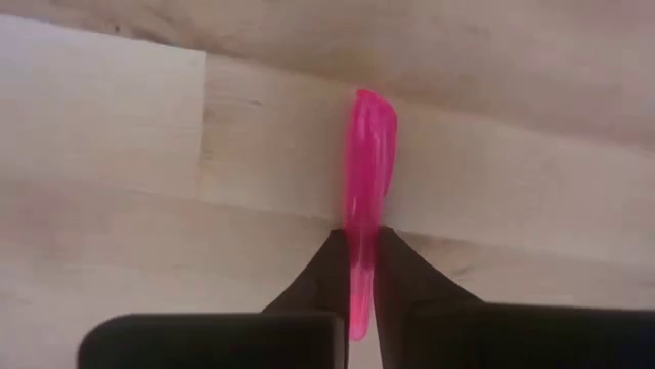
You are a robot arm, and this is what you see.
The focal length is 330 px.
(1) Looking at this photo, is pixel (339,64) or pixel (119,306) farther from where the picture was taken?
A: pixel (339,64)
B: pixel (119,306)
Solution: B
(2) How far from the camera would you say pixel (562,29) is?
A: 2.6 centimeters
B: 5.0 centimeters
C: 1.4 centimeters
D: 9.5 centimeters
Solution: D
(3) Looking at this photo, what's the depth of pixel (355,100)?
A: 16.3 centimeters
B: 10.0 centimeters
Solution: B
